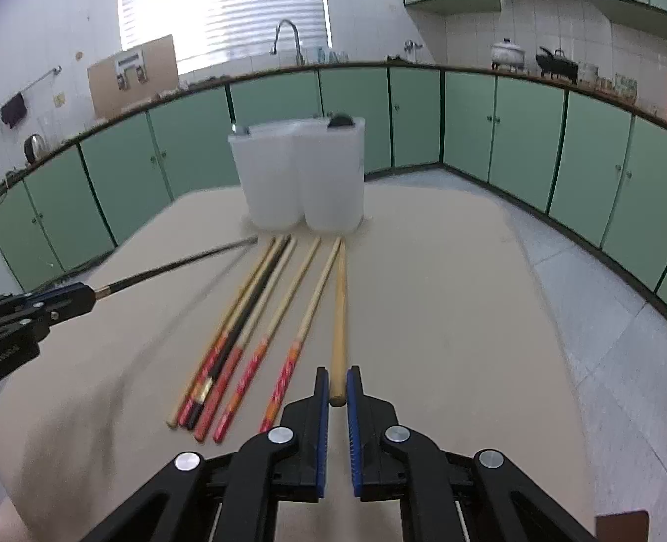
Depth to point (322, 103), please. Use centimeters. Approx. 151.1 centimeters
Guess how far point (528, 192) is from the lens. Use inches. Approx. 55.0 inches
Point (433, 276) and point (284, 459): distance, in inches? Approx. 9.3 inches
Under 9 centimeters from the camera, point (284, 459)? Yes
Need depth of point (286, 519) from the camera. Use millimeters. Approx. 119 millimeters
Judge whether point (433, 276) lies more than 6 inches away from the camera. Yes
